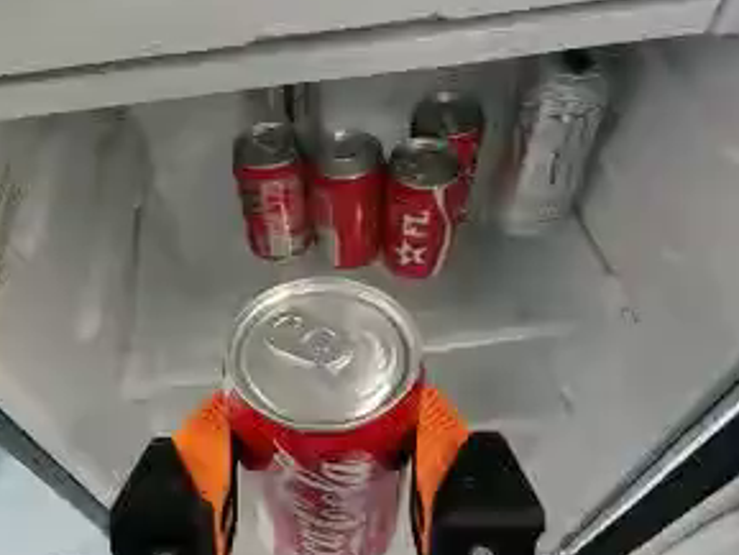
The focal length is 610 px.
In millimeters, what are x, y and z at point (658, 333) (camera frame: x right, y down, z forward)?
(205, 42, 455)

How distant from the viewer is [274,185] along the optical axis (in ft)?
1.485

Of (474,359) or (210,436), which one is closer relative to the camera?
(210,436)

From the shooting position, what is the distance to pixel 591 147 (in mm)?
505

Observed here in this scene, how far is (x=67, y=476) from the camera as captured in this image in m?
0.362

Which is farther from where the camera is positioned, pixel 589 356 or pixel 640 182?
pixel 589 356

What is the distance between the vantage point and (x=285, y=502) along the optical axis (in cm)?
16.3

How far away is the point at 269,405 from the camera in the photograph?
0.468 feet

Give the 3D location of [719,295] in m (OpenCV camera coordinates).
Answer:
(0.211, 0.012, 0.390)

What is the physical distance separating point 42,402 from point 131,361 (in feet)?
0.520

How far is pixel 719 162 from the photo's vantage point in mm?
371

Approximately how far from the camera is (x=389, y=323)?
0.526 feet

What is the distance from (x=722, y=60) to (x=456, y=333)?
0.239 meters

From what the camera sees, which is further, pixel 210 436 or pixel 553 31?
pixel 553 31

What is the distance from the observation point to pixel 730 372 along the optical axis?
0.383 m

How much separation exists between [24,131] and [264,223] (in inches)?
7.31

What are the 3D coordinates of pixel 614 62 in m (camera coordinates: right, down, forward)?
(0.169, -0.148, 0.448)

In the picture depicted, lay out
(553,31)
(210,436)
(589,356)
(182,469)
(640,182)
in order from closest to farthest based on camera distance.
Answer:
1. (182,469)
2. (210,436)
3. (553,31)
4. (640,182)
5. (589,356)

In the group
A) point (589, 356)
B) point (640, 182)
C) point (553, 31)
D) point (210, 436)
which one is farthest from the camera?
point (589, 356)

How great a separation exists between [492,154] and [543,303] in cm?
12.9

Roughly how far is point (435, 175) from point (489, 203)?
0.119 m

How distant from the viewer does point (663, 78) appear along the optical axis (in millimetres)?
410

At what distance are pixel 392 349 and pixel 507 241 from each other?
413 millimetres
